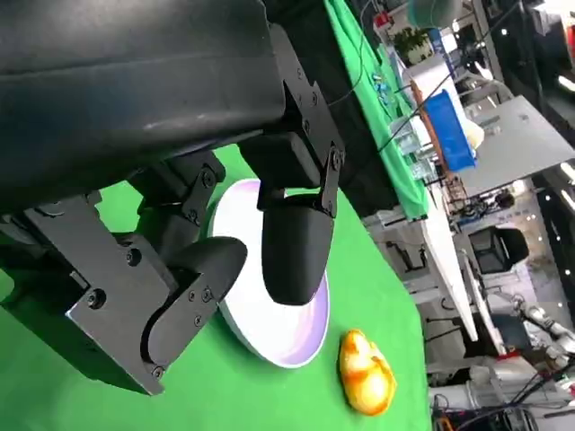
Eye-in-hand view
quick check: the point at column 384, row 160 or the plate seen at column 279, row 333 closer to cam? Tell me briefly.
The plate seen at column 279, row 333 is closer to the camera.
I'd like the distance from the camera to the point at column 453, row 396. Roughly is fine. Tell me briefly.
Close to 7 ft.
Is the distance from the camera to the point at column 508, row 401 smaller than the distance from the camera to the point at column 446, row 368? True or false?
true
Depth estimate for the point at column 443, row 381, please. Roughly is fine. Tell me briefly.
The point at column 443, row 381 sits about 8 ft away.
